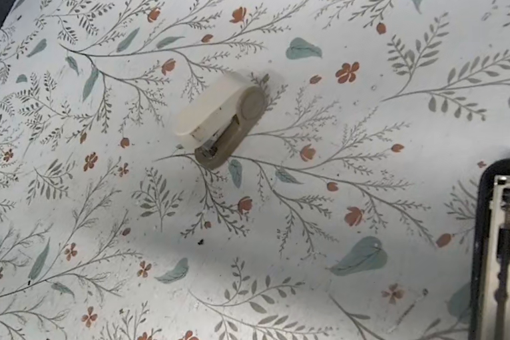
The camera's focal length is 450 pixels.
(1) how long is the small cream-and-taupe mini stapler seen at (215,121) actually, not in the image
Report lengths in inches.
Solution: Around 2.4in long.
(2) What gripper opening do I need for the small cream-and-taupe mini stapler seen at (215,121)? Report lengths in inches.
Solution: 1.6in wide.
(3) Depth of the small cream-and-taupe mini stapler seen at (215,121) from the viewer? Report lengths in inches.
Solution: Roughly 12.0in.
